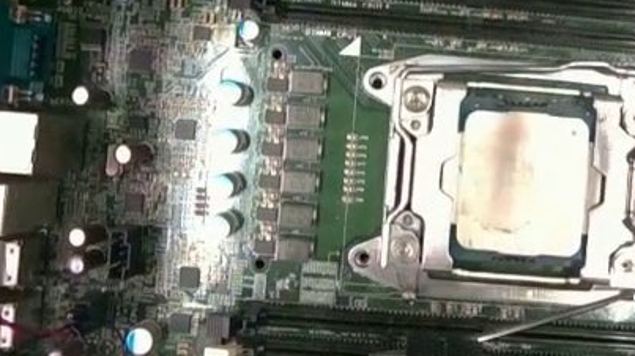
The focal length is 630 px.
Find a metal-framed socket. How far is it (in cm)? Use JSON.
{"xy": [407, 194], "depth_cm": 19.6}
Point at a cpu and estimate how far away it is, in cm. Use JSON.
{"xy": [522, 178], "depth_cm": 19.4}
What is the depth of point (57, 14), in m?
0.199
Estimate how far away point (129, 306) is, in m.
0.198
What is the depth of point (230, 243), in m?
0.199
